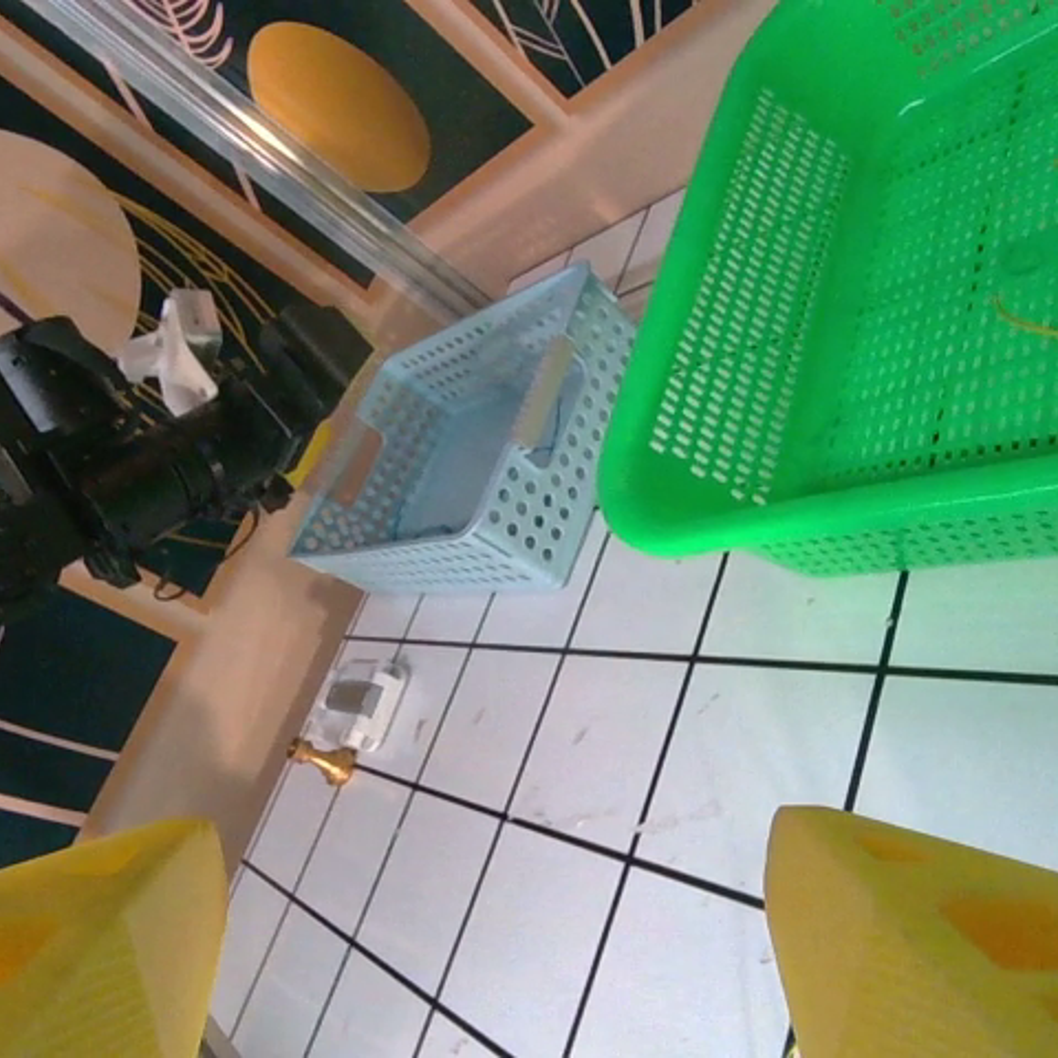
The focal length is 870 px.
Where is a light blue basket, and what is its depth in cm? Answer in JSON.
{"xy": [459, 486], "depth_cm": 72.8}
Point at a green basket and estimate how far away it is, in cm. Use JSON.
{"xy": [832, 408], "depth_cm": 42.9}
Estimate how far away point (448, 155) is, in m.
0.76
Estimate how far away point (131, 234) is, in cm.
76.8
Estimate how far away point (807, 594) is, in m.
0.39
